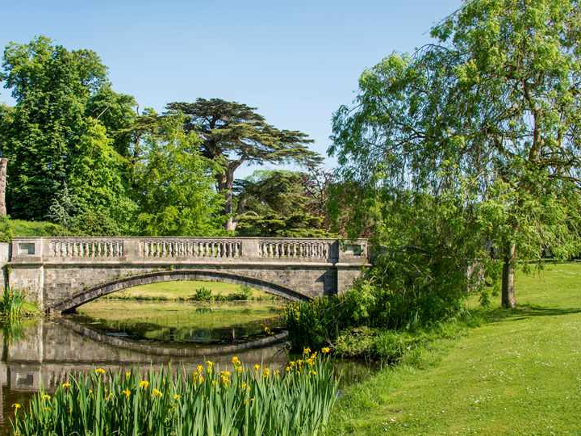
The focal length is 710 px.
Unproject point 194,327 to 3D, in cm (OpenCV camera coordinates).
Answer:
(-307, 350, 2264)

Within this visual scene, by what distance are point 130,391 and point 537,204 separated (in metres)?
10.1

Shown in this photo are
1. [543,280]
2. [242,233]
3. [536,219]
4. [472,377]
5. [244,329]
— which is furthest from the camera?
[242,233]

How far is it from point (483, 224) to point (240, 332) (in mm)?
9769

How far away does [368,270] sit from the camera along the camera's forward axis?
17.1 meters

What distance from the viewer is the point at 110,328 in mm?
22498

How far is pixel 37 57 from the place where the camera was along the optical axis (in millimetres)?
41341

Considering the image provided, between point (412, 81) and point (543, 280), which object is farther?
point (543, 280)

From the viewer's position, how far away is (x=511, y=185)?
15.5 meters

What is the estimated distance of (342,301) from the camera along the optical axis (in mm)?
16584

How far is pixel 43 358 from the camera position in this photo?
16.1 metres

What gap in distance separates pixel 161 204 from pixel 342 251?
13126 mm

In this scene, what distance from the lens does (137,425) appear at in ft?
23.4

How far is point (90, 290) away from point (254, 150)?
17.7 m

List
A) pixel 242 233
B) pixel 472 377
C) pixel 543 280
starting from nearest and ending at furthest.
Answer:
pixel 472 377 < pixel 543 280 < pixel 242 233

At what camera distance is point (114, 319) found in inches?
985

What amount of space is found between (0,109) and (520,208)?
37373 mm

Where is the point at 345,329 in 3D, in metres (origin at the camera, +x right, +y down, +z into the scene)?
(1.25, 2.52, 16.16)

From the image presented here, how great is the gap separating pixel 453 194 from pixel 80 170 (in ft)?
94.6

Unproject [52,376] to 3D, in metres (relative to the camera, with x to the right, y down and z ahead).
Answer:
(-4.73, 3.14, 13.92)

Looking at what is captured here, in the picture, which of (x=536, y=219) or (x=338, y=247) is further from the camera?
(x=338, y=247)

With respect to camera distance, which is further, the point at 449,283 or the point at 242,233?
the point at 242,233

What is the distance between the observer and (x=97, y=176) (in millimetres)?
39391
